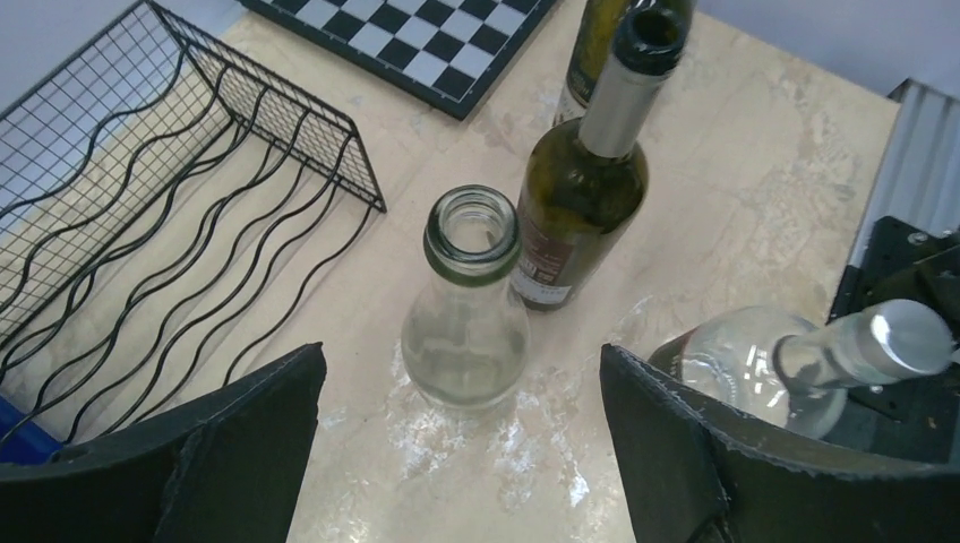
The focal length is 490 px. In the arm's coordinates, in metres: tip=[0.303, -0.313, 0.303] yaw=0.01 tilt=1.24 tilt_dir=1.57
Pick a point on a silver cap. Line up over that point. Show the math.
Silver cap: pixel (905, 339)
Going straight down, the gripper lands at: (466, 436)
Gap right in the image ≈ 0.186 m
Gap up in the image ≈ 0.019 m
Image right, in the arm's axes = (cos(yaw), sin(yaw)) = (cos(0.01), sin(0.01)) = (1.000, 0.010)
Image up, in the arm's axes = (-sin(yaw), cos(yaw)) = (-0.010, 1.000)
Move = gap right × image right + gap up × image up = 0.186 × (1.000, 0.010) + 0.019 × (-0.010, 1.000) = (0.186, 0.021) m
New position = tip + move = (0.303, -0.313) + (0.186, 0.021) = (0.489, -0.292) m
Length of the move = √(0.186² + 0.021²) = 0.187 m
Lined up before moving (within 0.02 m)? 0.187 ≥ 0.02, so no
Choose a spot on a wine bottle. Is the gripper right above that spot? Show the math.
Wine bottle: pixel (598, 33)
Going straight down, the gripper lands at: (466, 436)
Gap right in the image ≈ 0.087 m
Gap up in the image ≈ 0.247 m
Image right, in the arm's axes = (cos(yaw), sin(yaw)) = (cos(0.01), sin(0.01)) = (1.000, 0.010)
Image up, in the arm's axes = (-sin(yaw), cos(yaw)) = (-0.010, 1.000)
Move = gap right × image right + gap up × image up = 0.087 × (1.000, 0.010) + 0.247 × (-0.010, 1.000) = (0.085, 0.248) m
New position = tip + move = (0.303, -0.313) + (0.085, 0.248) = (0.388, -0.065) m
Length of the move = √(0.085² + 0.248²) = 0.262 m
Lined up (within 0.02 m)? 0.262 ≥ 0.02, so no
